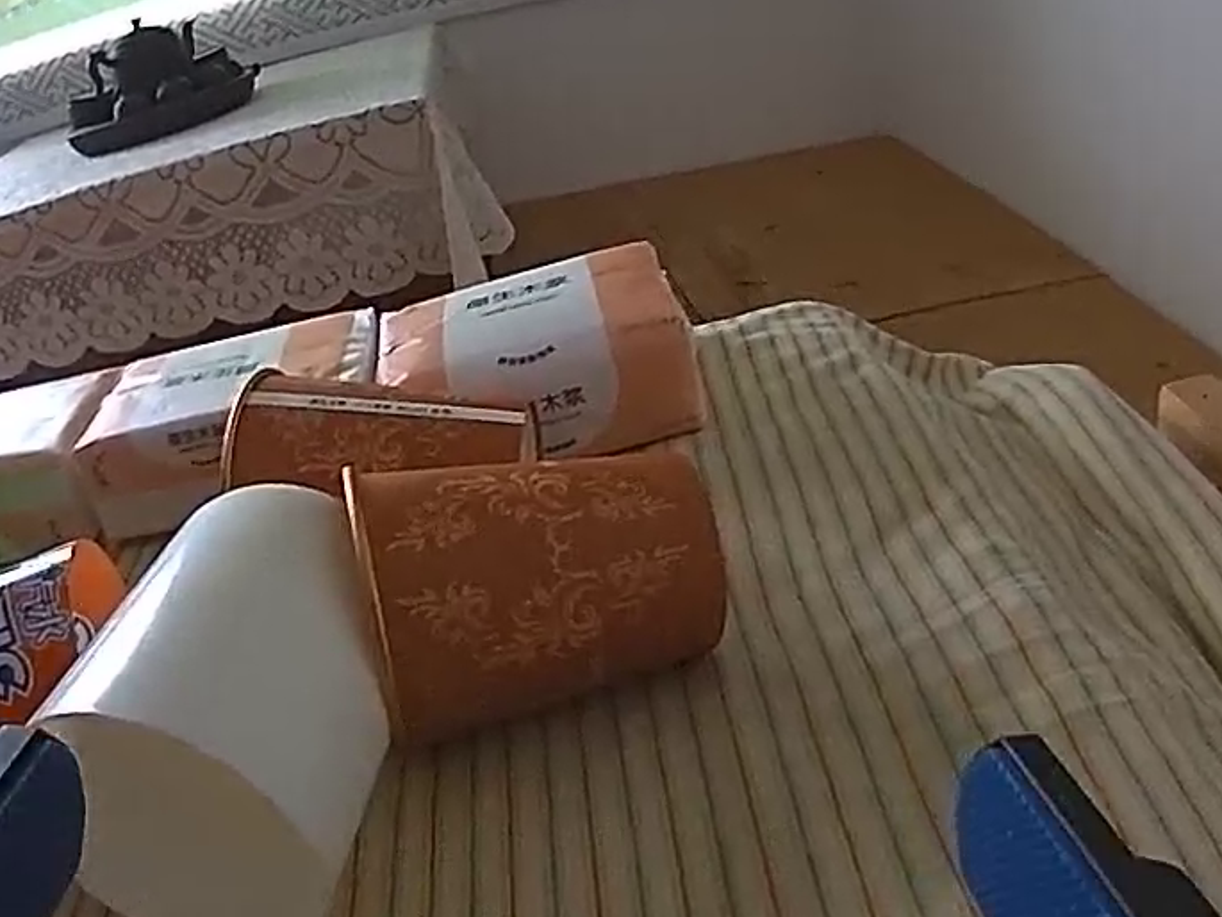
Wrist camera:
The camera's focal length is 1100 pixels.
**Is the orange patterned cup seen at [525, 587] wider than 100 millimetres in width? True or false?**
False.

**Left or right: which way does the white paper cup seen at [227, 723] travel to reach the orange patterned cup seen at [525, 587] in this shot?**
Right.

